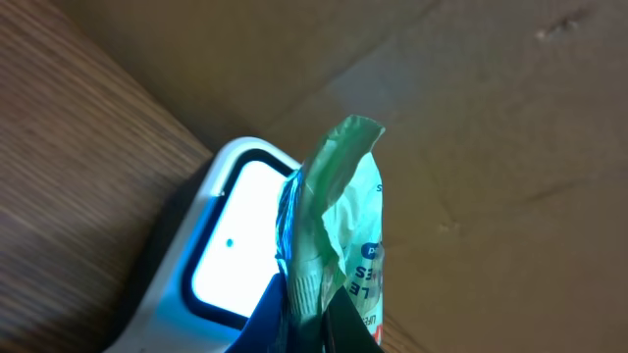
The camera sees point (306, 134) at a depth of 9.0 inches.
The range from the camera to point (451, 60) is 6.7 inches.
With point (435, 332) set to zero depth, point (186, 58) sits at -4.1 inches.
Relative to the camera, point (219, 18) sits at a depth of 7.8 inches.
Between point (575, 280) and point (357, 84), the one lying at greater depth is point (575, 280).
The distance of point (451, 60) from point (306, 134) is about 4.1 inches.
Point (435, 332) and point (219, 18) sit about 13.5 inches from each other.
